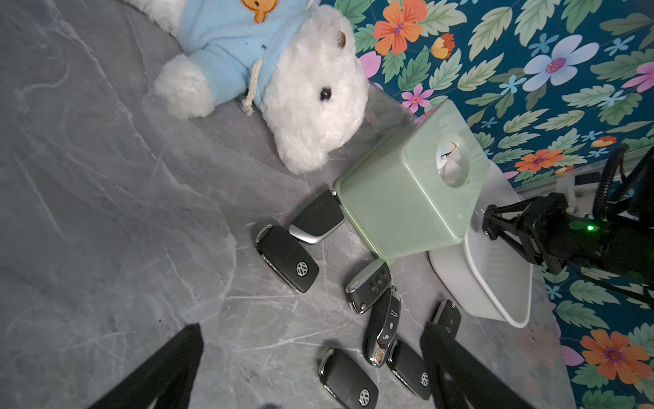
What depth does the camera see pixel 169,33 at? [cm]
23.2 centimetres or so.
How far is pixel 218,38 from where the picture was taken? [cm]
Around 19.5 centimetres.
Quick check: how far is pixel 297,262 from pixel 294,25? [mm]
Roughly 197 millimetres.
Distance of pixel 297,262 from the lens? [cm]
Approximately 21.7 centimetres.
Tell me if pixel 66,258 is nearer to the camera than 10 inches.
Yes.
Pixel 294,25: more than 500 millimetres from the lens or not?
No.
